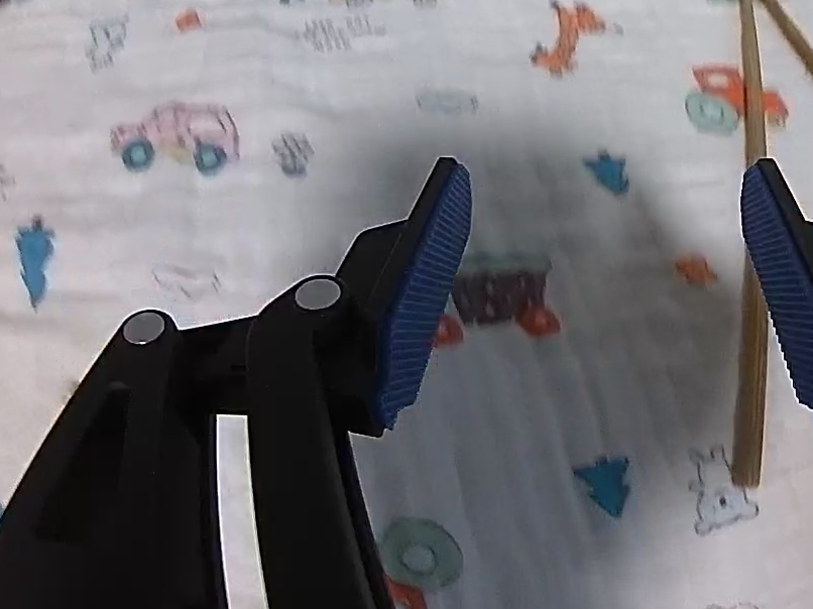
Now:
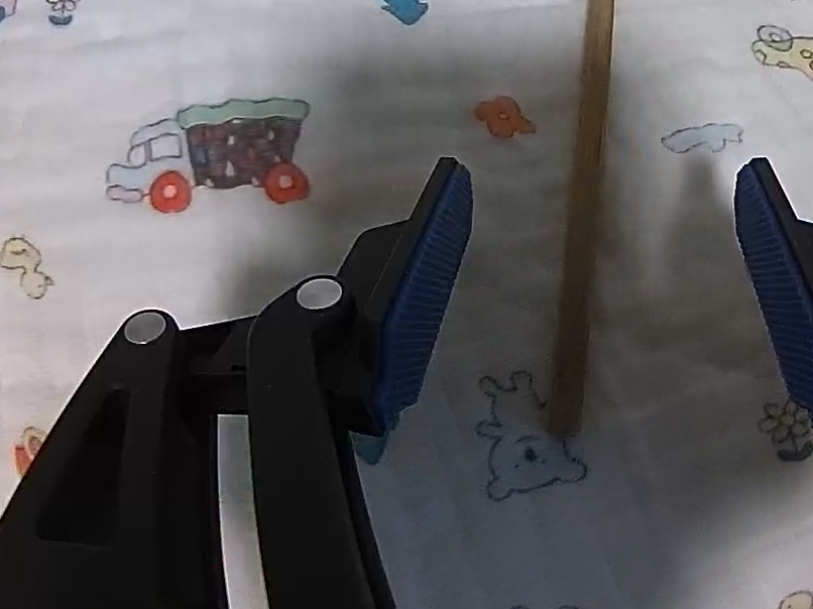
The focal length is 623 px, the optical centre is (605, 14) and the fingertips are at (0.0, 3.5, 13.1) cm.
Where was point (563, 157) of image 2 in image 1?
[737, 298]
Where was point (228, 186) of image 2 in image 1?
[490, 323]
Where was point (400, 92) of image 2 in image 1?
[617, 250]
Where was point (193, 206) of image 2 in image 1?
[463, 340]
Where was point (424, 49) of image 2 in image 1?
[630, 216]
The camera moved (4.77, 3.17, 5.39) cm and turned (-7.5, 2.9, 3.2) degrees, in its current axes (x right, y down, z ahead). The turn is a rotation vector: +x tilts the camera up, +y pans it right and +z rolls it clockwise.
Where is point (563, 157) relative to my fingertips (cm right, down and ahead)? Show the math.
Match in image 1: (737, 298)
Lens distortion: too large to triangulate
Estimated depth ≈ 14.3 cm
Right of the camera = (x − centre x) × depth / focal length = (563 − 605) × 14.3 / 623 = -1.0 cm
Down from the camera = (y − centre y) × depth / focal length = (157 − 14) × 14.3 / 623 = 3.3 cm
Offset = (right, down, depth) − fingertips = (-1.0, 3.3, 14.3) − (0.0, 3.5, 13.1) = (-1.0, -0.2, 1.2) cm
Between the fingers? maybe
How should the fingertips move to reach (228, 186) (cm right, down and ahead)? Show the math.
Match in image 1: (490, 323)
Lens distortion: too large to triangulate
Estimated depth ≈ 11.7 cm
Right of the camera ≈ -8.4 cm
Down from the camera ≈ 3.8 cm
Offset = (right, down, depth) − fingertips = (-8.4, 3.8, 11.7) − (0.0, 3.5, 13.1) = (-8.4, 0.3, -1.4) cm
Between the fingers? no
